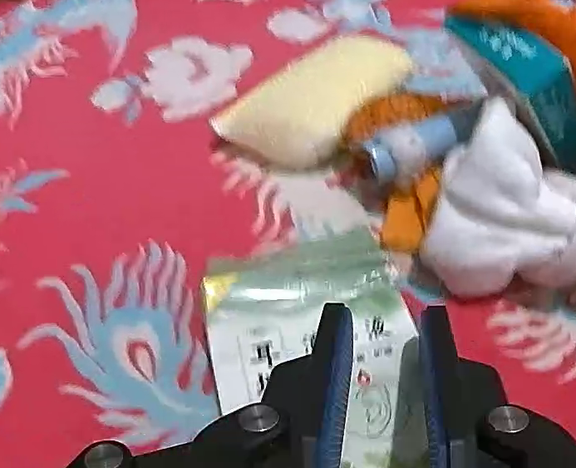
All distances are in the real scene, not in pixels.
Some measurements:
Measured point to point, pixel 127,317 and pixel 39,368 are 3.7 cm apart.
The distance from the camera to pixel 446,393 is 8.9 cm.
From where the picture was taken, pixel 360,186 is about 20.6 cm away.
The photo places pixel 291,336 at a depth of 13.7 cm.
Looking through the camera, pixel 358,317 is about 14.0 cm away.
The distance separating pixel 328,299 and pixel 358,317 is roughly 1.0 cm.
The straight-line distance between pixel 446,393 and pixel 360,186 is 12.7 cm.
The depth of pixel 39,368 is 15.3 cm.
